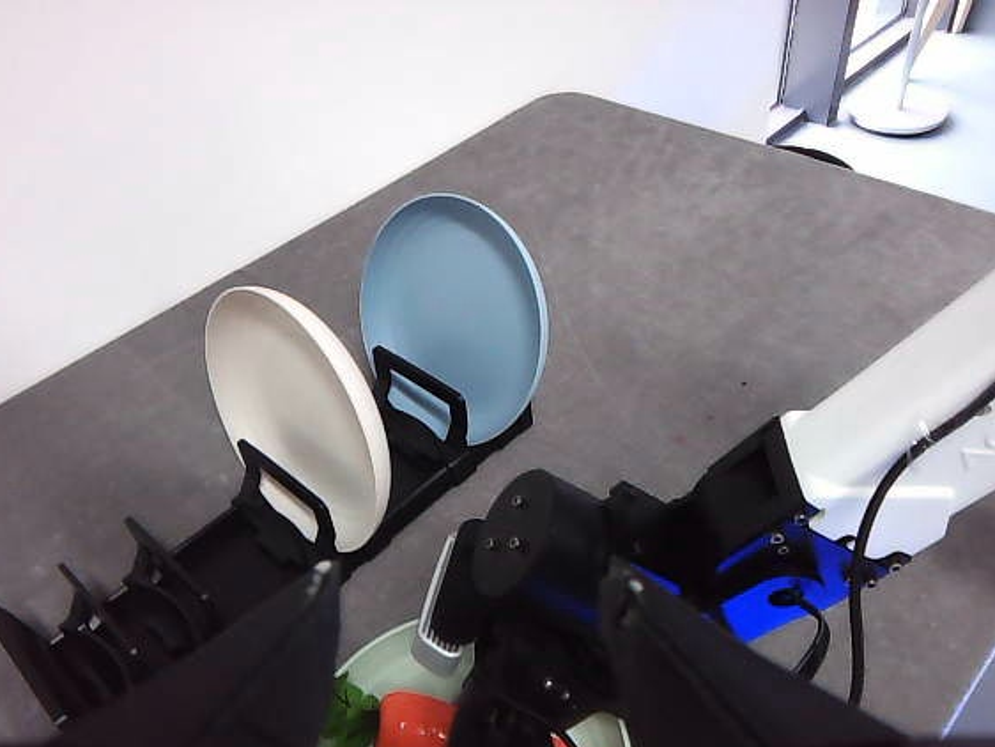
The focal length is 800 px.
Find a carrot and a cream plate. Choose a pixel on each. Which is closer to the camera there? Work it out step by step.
Carrot: pixel (418, 728), depth ≈ 47.7 cm
Cream plate: pixel (301, 415), depth ≈ 59.8 cm
Comparison: 47.7 < 59.8
Closer to the camera: carrot
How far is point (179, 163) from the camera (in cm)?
81.6
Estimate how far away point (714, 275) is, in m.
0.812
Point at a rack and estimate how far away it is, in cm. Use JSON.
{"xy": [160, 593], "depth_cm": 57.5}
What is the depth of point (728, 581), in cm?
36.9
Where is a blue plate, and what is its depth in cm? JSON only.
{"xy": [457, 310], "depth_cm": 65.1}
